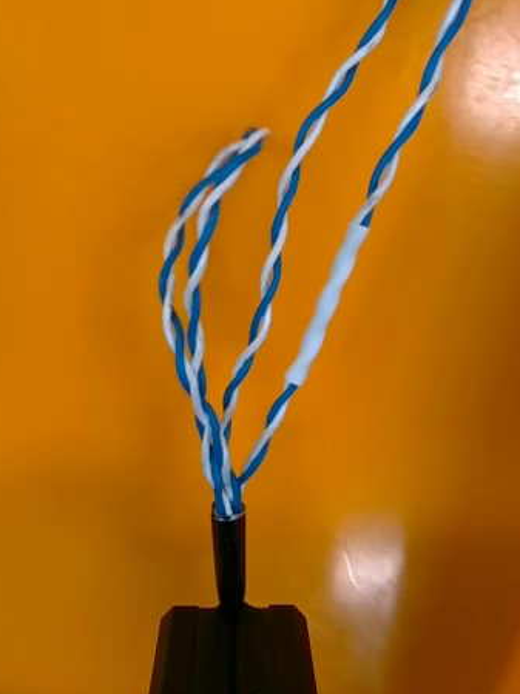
From where the picture was taken, point 332,555 is about 0.119m away.
The straight-line distance between point 144,150 and point 121,531 is 0.067m.
The distance between the camera and point 121,531 comes out to 0.111m.
The distance from the camera to point 148,637 is 0.121m.
The estimated distance from point 181,469 to point 332,555 is 0.035m.
From the viewpoint of this photo, point 144,150 is 0.088m away.
The distance from point 148,637 to point 85,192 is 0.087m.
Of point 181,469 and point 252,60, the more remote from the camera is point 181,469.
